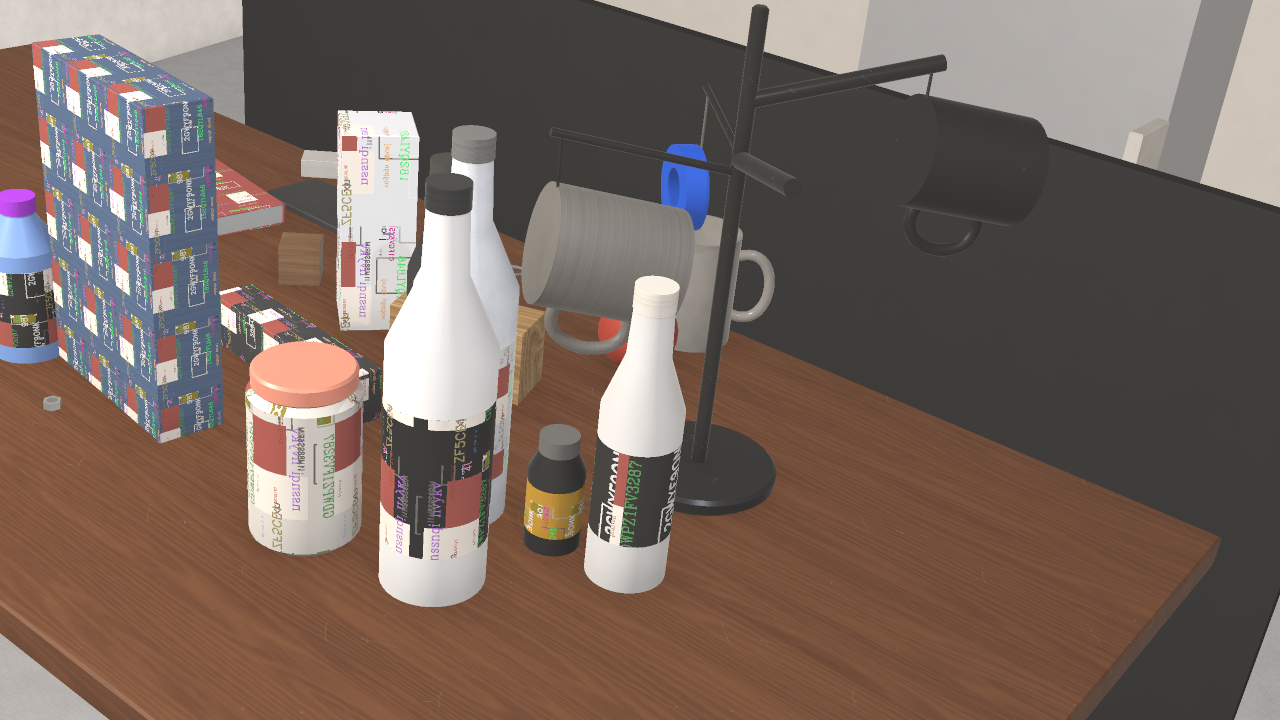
In camera coordinates, the cube near (300, 259) has a depth of 1.45 metres.
Of pixel (264, 422) and pixel (512, 178), the camera is closer to pixel (264, 422).
From the viewpoint of this photo, pixel (1230, 671) is 1.64 metres away.
The photo places pixel (17, 241) at a depth of 1.24 metres.
From the lens, the bottle near (438, 416) is about 0.97 metres away.
The mug near (600, 257) and the cube near (300, 259) sit about 0.49 metres from each other.
Comparing the mug near (600, 257) with pixel (367, 259), the object at greater depth is pixel (367, 259).
The distance between the lens and pixel (377, 433) is 1.24 metres.
